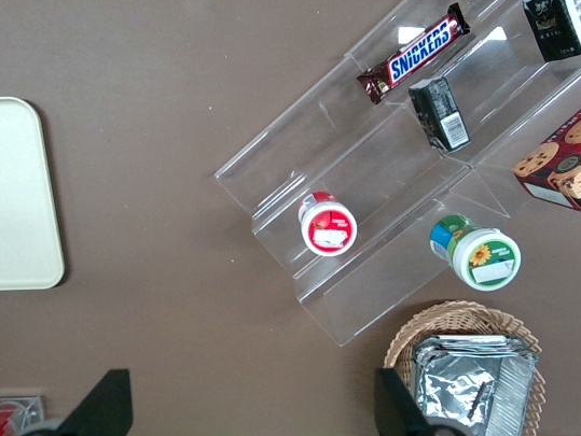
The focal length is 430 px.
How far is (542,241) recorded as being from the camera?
61.7 centimetres

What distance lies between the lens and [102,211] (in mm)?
580

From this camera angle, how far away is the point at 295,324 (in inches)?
24.89

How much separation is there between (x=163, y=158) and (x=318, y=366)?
381mm

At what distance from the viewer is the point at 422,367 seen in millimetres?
592

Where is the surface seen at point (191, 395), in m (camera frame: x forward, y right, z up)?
(0.653, -0.153, -0.274)

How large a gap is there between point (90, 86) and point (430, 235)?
0.447 meters

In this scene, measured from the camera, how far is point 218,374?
647 millimetres

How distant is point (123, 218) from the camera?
1.913 feet

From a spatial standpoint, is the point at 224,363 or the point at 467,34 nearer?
the point at 467,34

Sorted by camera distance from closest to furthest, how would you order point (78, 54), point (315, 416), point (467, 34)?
point (467, 34)
point (78, 54)
point (315, 416)

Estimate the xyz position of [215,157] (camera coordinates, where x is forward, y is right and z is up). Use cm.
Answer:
(56.8, -10.0, 8.0)

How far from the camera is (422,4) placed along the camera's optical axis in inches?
20.79

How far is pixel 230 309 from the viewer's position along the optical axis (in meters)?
0.622

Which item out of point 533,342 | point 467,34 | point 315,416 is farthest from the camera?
point 315,416

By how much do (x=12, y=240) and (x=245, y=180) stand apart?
12.98 inches

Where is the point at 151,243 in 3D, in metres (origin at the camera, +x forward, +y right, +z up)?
(0.593, -0.194, -0.036)

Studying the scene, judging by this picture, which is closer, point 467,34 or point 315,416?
point 467,34

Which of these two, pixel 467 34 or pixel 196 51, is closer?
pixel 467 34

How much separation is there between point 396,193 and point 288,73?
216mm

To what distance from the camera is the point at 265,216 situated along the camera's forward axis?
22.38 inches

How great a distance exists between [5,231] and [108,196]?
14.9 cm

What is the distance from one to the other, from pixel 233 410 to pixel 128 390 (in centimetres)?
57.9
